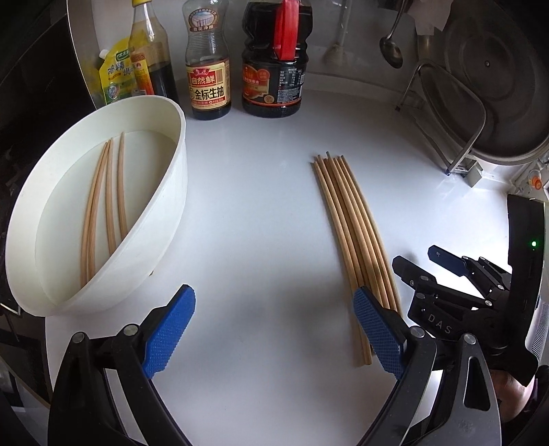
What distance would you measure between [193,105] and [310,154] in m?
0.200

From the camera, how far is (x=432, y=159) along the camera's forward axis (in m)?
0.309

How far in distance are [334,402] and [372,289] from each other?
0.115 meters

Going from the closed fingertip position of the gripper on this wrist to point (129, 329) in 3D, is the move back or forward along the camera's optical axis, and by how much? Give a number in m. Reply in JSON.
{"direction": "back", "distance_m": 0.066}

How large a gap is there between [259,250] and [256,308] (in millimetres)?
55

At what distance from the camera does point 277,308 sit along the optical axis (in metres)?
0.175

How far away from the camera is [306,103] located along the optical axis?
34.0cm

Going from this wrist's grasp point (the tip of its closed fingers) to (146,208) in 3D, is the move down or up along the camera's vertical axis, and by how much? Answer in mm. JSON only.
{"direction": "up", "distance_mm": 48}

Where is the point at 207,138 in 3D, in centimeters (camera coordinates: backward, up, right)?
(-27.2, 13.1, -9.7)

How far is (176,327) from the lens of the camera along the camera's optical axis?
3.33 inches

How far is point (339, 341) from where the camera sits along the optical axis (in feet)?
0.535

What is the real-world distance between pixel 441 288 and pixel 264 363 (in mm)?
154

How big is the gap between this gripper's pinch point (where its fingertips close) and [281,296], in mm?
56

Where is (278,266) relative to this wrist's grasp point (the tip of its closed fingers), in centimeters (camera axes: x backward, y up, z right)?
(-6.2, 0.0, 0.4)

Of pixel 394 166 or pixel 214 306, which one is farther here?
pixel 394 166

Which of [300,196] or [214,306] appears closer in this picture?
[214,306]

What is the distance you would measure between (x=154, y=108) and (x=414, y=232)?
1.208 ft

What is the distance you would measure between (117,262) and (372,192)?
27.4 cm

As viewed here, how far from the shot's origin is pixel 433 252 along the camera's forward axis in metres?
0.188

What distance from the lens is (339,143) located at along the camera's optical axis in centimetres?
28.7

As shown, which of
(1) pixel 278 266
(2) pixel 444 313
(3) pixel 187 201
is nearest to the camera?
(2) pixel 444 313

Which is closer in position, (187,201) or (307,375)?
(307,375)

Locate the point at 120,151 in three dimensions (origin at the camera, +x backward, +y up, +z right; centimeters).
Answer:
(-21.6, 10.6, -21.1)

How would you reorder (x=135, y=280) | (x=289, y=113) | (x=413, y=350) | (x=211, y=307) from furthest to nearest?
1. (x=289, y=113)
2. (x=211, y=307)
3. (x=135, y=280)
4. (x=413, y=350)

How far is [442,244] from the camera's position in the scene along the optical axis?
220 millimetres

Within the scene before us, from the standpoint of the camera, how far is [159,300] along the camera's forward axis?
6.56 inches

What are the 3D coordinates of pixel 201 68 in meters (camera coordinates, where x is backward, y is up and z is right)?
(-0.210, 0.216, -0.099)
